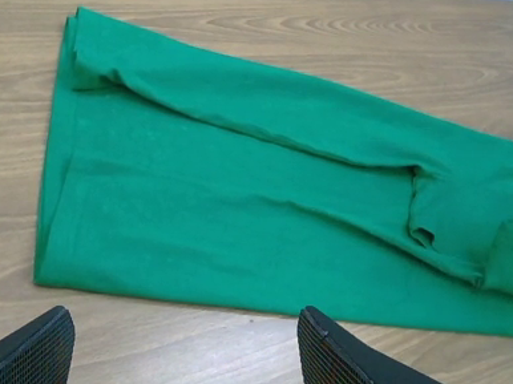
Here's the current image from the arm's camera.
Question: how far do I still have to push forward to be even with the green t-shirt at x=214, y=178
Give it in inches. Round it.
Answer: 10 inches

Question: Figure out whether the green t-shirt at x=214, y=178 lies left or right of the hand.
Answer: Right

